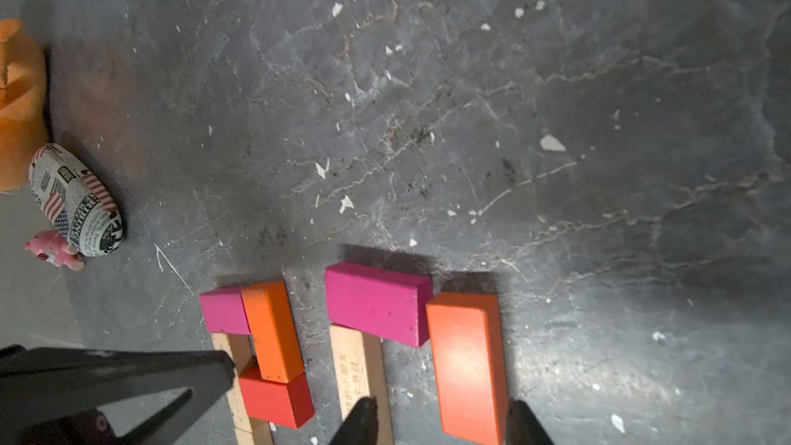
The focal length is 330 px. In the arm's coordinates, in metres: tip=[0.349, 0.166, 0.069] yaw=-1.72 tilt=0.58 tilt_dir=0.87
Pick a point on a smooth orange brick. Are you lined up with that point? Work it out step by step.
Smooth orange brick: at (468, 370)
Where the gripper would land: (516, 324)
Error right in the picture ≈ -0.017 m
Error up in the picture ≈ -0.018 m
Picture right, in the arm's axes = (cos(yaw), sin(yaw)) = (cos(-1.72), sin(-1.72)) = (-0.149, -0.989)
Picture up, in the arm's axes = (-sin(yaw), cos(yaw)) = (0.989, -0.149)
Move = error right × picture right + error up × picture up = -0.017 × (-0.149, -0.989) + (-0.018) × (0.989, -0.149) = (-0.015, 0.019) m
Target = tip + move = (0.349, 0.166) + (-0.015, 0.019) = (0.334, 0.185) m
Distance to move = √((-0.015)² + 0.019²) = 0.024 m
Lined up (within 0.02 m)? 0.024 ≥ 0.02, so no
